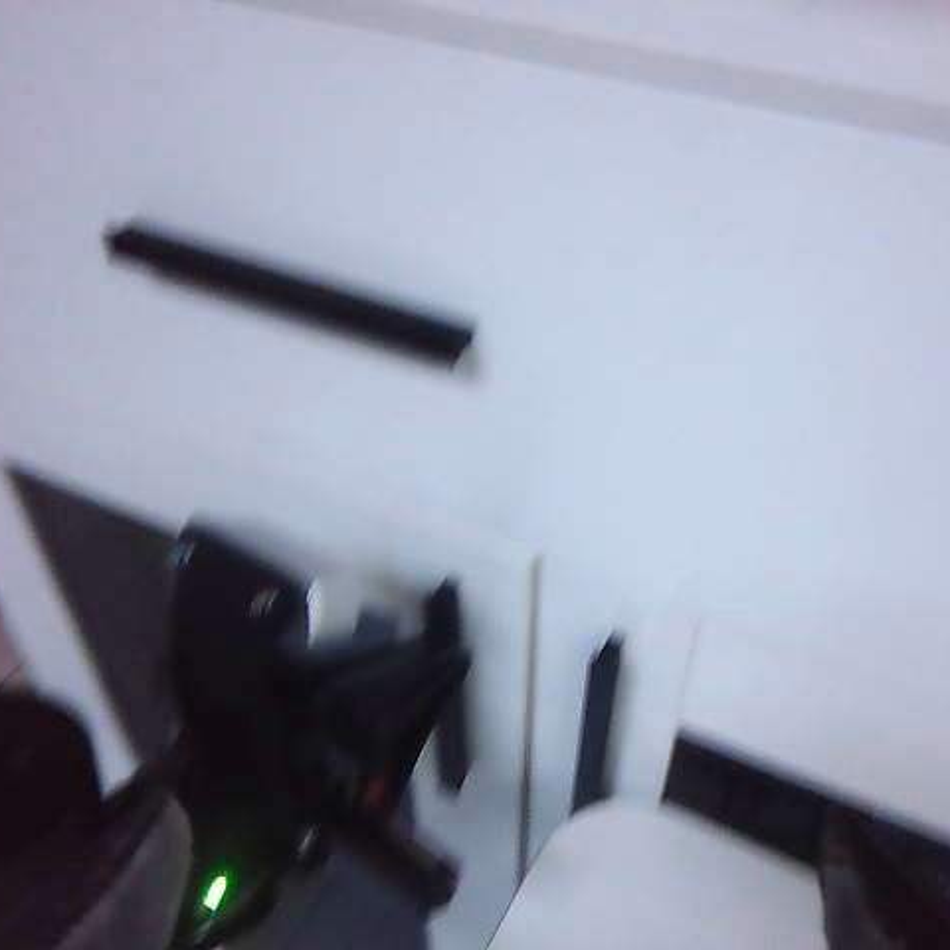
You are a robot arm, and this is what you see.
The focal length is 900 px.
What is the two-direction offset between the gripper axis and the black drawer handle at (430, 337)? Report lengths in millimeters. Go 46mm to the left and 35mm down.
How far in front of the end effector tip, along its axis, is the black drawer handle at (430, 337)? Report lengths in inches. 8.3in from the fingertips.
